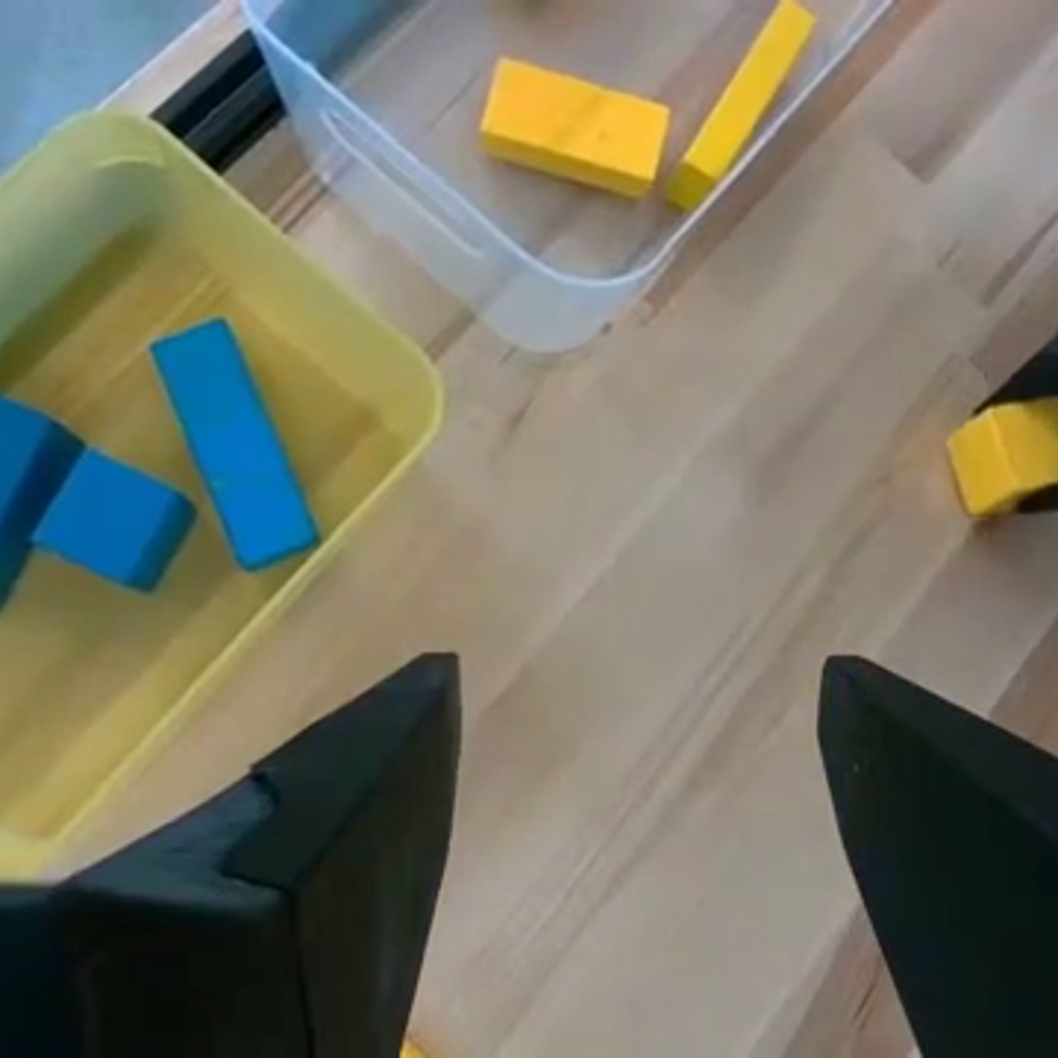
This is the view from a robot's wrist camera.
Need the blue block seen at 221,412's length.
7.5 cm
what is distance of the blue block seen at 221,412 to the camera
28.5 cm
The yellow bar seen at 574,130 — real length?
6.0 cm
